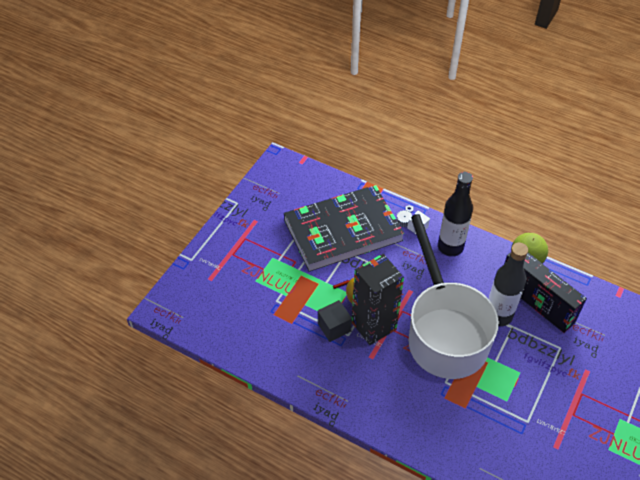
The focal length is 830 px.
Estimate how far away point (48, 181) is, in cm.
288.7
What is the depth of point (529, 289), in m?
1.73
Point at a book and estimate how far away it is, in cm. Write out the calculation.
Pixel: (343, 227)
Edges: (295, 242), (390, 211)
Span in the image = sqrt((390 - 295)^2 + (242 - 211)^2) = 100 px
Actual span ≈ 23.0 cm
Depth = focal length * actual span / span in the image = 830 * 23.0 / 100 = 190.9 cm
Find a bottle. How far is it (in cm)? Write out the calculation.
Pixel: (509, 285)
Edges: (494, 279), (522, 288)
Span in the image = sqrt((522 - 494)^2 + (288 - 279)^2) = 29 px
Actual span ≈ 5.7 cm
Depth = focal length * actual span / span in the image = 830 * 5.7 / 29 = 163.1 cm
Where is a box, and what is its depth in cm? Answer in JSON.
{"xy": [550, 294], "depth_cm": 167.8}
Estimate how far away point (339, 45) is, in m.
3.33
